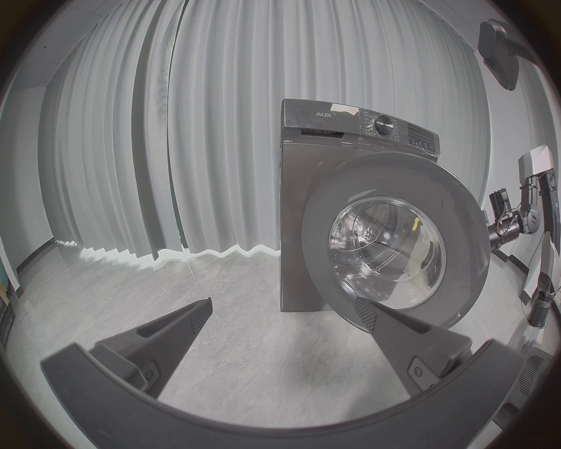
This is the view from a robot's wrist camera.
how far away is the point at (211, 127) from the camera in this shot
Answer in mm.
765

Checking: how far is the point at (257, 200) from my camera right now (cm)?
95.4

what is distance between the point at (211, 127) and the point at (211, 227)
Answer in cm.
64.2

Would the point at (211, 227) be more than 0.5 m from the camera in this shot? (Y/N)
Y.

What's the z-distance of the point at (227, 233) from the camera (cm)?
105.8

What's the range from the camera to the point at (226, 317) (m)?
0.636

